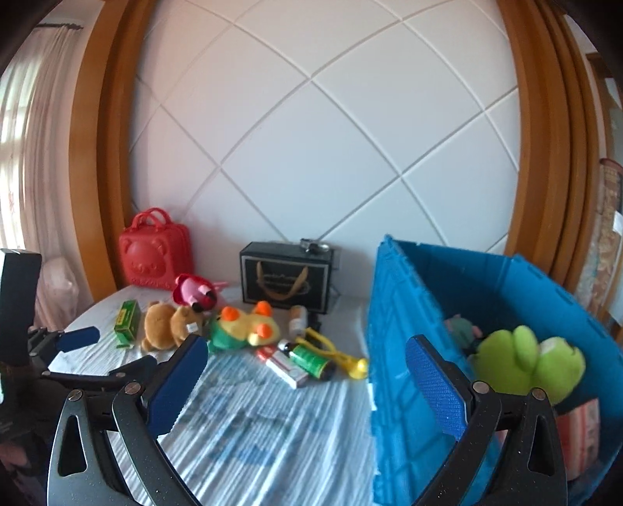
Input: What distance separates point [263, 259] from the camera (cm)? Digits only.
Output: 67.0
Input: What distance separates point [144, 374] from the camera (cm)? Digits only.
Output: 13.3
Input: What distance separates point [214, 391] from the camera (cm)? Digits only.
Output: 42.9
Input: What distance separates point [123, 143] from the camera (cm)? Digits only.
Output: 62.8
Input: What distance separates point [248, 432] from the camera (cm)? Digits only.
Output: 35.2
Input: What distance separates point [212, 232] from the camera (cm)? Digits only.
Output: 80.6
